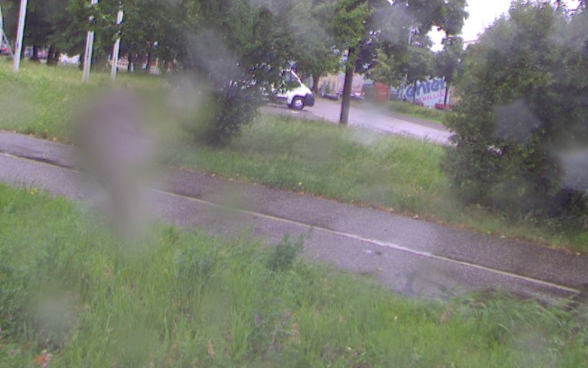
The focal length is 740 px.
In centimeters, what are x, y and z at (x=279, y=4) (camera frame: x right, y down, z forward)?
(-27, -317, 1335)

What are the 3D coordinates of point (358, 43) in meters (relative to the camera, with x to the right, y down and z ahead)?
(1.21, -2.56, 13.88)

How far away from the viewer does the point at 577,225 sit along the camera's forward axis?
9.49 meters

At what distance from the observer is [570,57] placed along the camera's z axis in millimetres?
9117

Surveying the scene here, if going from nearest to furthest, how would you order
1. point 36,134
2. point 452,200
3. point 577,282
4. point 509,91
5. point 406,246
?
point 577,282 → point 406,246 → point 509,91 → point 452,200 → point 36,134

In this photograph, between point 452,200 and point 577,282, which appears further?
point 452,200

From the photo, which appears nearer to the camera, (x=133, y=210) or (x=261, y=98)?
(x=133, y=210)

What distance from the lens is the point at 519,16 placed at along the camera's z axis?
31.8ft

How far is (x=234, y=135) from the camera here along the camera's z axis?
43.9 feet

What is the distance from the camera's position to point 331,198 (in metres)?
10.1

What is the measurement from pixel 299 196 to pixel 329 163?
1.74 meters

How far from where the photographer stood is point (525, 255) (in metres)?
8.08

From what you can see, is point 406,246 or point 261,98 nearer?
point 406,246

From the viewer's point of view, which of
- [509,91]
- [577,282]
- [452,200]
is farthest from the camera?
[452,200]

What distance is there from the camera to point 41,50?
52.9 meters

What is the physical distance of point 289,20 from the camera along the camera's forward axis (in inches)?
488

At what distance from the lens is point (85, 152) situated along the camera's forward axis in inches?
464

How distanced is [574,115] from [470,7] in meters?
12.6

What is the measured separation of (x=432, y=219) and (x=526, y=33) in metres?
2.59

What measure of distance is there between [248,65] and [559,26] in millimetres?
5518

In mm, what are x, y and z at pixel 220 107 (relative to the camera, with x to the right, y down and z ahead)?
(-1347, -1348, 13427)

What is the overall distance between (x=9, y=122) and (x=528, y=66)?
918 centimetres

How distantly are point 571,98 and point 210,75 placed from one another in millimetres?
6503
